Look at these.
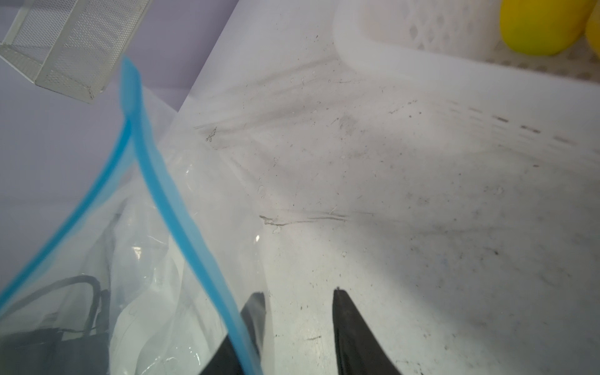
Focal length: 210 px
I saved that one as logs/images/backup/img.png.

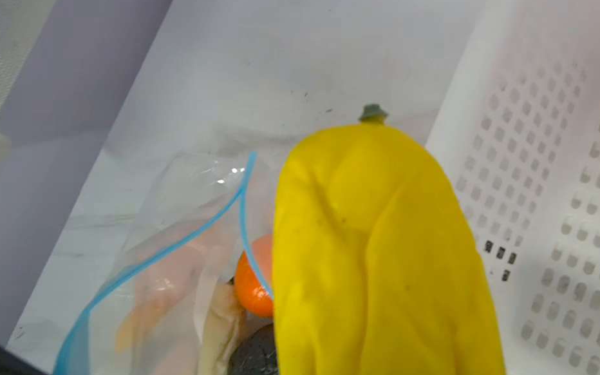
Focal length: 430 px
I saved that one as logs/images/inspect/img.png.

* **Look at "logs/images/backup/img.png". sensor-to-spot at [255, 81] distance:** 33 centimetres.
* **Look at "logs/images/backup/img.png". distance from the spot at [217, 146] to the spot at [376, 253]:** 27 centimetres.
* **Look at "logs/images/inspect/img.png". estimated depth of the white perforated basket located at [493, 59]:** 19 centimetres.
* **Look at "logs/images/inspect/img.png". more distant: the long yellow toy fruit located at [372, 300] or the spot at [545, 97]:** The spot at [545, 97].
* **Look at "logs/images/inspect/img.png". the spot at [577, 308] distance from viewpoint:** 23 centimetres.
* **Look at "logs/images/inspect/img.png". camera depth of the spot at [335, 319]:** 8 centimetres.
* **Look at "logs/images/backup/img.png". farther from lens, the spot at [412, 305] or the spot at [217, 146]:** The spot at [217, 146].
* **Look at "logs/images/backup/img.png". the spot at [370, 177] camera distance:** 18 centimetres.
